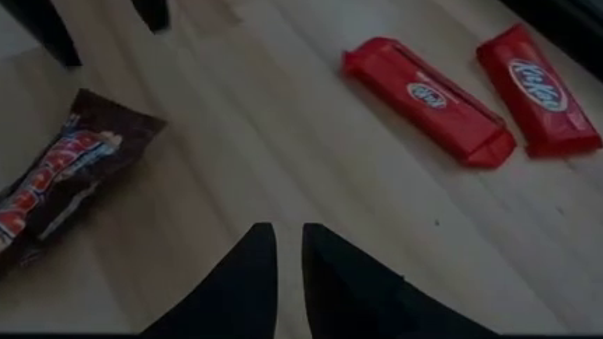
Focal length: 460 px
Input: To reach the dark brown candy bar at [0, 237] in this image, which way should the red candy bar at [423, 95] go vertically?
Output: Down
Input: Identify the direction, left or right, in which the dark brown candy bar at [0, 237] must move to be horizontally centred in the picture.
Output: Right
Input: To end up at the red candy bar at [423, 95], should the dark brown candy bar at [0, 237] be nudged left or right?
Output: Right
